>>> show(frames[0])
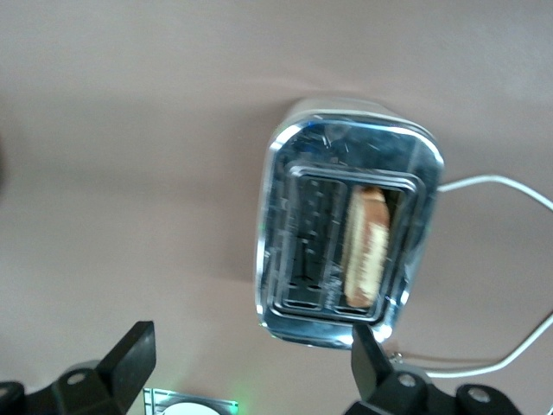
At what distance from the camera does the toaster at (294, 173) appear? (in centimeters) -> 28.8 cm
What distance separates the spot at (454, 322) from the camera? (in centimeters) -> 55.2 cm
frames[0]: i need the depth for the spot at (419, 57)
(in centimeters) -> 40.6 cm
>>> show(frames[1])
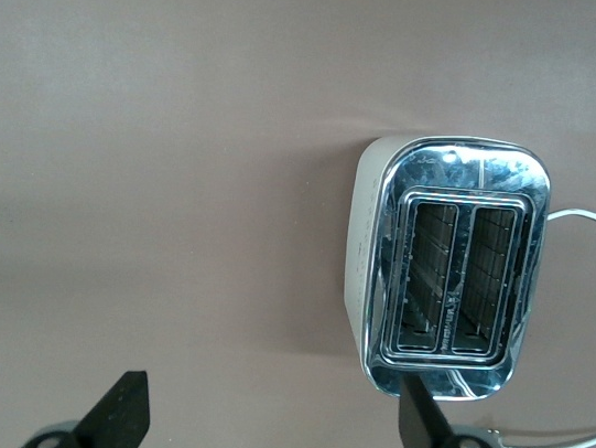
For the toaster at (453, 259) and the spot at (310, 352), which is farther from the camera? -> the spot at (310, 352)
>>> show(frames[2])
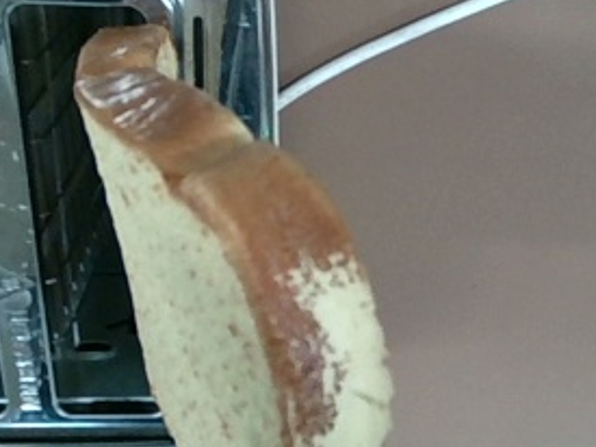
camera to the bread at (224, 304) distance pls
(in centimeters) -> 13.7 cm
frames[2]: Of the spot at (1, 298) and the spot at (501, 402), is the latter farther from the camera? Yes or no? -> yes
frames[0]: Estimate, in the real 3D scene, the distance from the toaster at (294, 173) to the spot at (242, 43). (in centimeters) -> 22.6 cm
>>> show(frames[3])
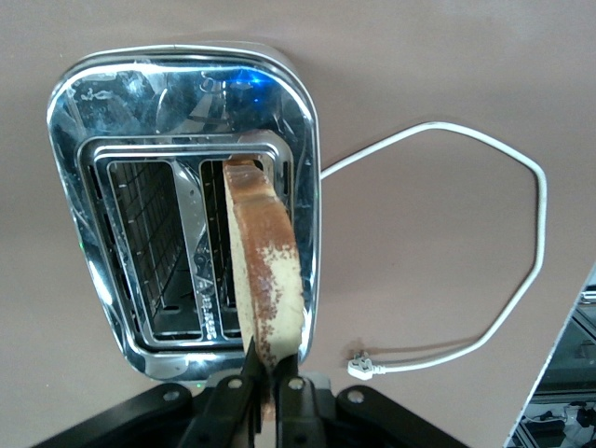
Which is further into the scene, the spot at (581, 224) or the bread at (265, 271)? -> the spot at (581, 224)
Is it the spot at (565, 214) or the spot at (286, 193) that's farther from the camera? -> the spot at (565, 214)
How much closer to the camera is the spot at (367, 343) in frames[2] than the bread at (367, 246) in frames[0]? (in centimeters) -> 14.0 cm
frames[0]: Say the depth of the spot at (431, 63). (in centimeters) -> 40.8 cm
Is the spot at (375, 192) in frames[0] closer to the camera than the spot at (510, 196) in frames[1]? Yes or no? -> yes
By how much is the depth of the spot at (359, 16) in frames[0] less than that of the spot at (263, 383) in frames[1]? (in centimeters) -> 20.4 cm
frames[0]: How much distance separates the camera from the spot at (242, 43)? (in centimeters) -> 41.6 cm
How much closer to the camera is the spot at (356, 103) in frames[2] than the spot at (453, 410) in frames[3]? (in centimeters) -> 19.8 cm
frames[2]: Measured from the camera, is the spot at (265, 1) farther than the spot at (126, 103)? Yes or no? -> yes
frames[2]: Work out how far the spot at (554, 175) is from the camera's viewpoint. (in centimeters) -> 45.1 cm
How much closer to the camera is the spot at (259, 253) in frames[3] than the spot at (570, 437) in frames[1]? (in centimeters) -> 49.9 cm
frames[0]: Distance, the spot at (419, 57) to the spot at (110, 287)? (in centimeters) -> 59.4 cm
